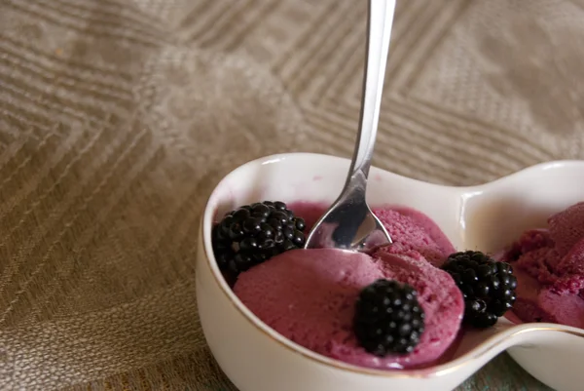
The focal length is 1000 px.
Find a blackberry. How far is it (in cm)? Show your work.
Location: (255, 235)
Edges: (213, 251), (301, 218)
Apparent size = √((301 − 213)² + (251 − 218)²) = 94 px
Physical size ≈ 2.5 cm
Depth = focal length × physical size / apparent size = 1000 × 2.5 / 94 = 26.6 cm
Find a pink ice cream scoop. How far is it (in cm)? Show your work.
Location: (339, 284)
Edges: (237, 295), (456, 286)
Apparent size = √((456 − 237)² + (295 − 286)²) = 219 px
Physical size ≈ 5.6 cm
Depth = focal length × physical size / apparent size = 1000 × 5.6 / 219 = 25.6 cm
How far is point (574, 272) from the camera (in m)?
0.30
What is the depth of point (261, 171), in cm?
28.9
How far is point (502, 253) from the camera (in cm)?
33.2
